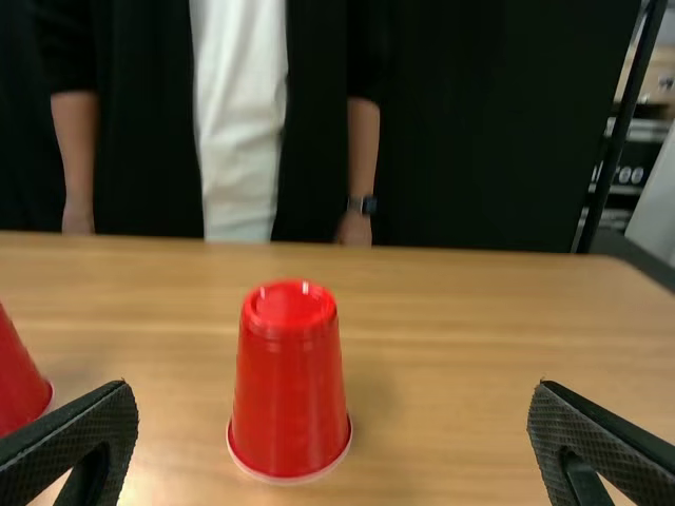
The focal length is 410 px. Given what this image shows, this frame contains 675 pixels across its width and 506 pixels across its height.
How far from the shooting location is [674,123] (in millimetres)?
1999

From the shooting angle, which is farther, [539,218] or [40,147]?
[539,218]

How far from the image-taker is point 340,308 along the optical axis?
485 mm

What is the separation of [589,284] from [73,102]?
0.814 m

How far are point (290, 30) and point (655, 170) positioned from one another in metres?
2.283

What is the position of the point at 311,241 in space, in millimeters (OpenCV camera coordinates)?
(-33, -22, 712)

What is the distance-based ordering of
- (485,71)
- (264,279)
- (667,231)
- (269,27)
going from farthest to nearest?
(667,231) → (485,71) → (269,27) → (264,279)

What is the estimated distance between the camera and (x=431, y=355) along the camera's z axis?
41.0 cm

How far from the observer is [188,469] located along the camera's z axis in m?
0.283

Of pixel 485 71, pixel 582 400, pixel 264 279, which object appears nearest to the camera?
pixel 582 400

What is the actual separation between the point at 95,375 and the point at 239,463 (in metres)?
0.169

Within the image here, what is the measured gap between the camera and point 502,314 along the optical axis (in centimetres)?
48.6

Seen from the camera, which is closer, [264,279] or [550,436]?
[550,436]

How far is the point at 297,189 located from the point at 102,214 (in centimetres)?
32.4

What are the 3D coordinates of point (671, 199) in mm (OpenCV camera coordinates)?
(1699, -276, 2019)

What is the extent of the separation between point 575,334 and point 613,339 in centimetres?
3.9

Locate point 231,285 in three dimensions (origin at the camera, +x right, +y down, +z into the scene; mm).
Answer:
(-126, 39, 522)

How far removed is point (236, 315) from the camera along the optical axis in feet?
1.505

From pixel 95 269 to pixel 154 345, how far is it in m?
0.210

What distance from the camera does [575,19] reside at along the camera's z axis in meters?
0.757

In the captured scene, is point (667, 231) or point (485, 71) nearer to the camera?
point (485, 71)

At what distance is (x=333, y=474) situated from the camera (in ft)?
0.934

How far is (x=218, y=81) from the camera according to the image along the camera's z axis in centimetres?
59.1
